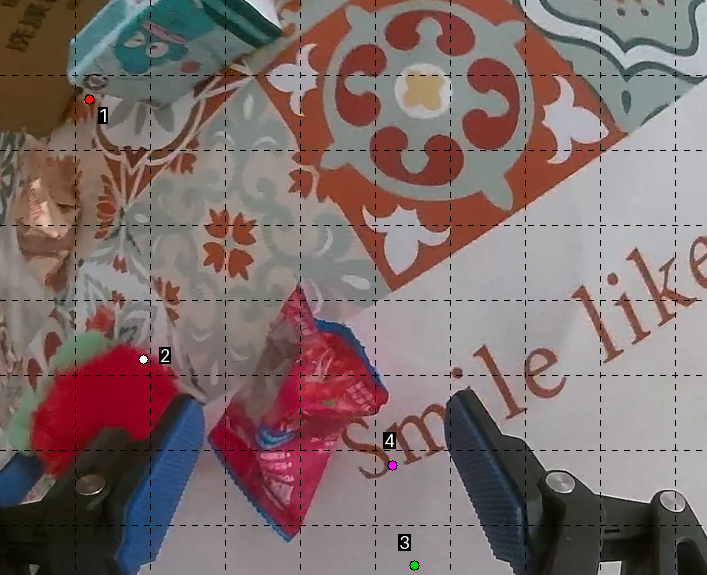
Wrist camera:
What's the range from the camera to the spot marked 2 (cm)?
I'd estimate 16.3 cm.

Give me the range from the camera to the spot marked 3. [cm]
The camera is 14.4 cm from the spot marked 3.

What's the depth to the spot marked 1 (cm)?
Roughly 19.3 cm from the viewpoint.

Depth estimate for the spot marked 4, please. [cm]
Maybe 14.4 cm.

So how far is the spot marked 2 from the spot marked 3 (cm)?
Roughly 14.3 cm in a straight line.

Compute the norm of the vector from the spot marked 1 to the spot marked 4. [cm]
I get 24.7 cm.

